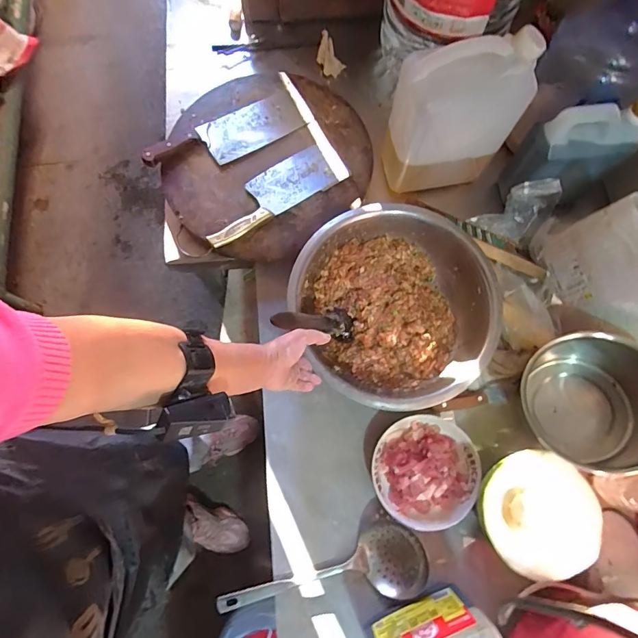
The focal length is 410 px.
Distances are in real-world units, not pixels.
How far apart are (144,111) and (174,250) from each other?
966 mm

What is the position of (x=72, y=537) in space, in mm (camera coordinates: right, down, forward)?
(-210, 185, 346)

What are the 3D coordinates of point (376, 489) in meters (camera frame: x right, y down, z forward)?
(0.093, 0.277, 0.659)

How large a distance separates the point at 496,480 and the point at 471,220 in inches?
18.91

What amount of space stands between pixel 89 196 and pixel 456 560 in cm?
149.7

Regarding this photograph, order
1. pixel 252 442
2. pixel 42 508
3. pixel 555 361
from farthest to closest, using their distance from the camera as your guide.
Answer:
1. pixel 252 442
2. pixel 555 361
3. pixel 42 508

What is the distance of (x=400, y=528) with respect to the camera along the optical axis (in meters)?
0.65

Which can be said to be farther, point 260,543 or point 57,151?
point 57,151

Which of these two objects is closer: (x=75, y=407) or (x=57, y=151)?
(x=75, y=407)

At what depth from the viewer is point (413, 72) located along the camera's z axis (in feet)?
1.99

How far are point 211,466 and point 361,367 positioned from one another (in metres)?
0.64

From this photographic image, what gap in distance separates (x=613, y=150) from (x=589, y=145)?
48 millimetres

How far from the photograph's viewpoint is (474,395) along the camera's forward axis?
0.71 meters

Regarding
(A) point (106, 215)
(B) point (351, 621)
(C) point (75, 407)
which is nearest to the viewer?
(C) point (75, 407)

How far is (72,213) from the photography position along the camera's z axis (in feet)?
4.58

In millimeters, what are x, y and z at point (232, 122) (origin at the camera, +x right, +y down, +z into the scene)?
(-170, -384, 798)

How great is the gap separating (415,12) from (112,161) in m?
1.12

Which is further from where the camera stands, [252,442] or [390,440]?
[252,442]

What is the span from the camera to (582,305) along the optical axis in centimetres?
66.5

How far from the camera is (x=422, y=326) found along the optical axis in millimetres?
721

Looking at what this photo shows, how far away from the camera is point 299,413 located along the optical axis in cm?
73.0

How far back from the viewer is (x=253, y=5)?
0.92 m

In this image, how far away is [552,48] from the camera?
723 millimetres
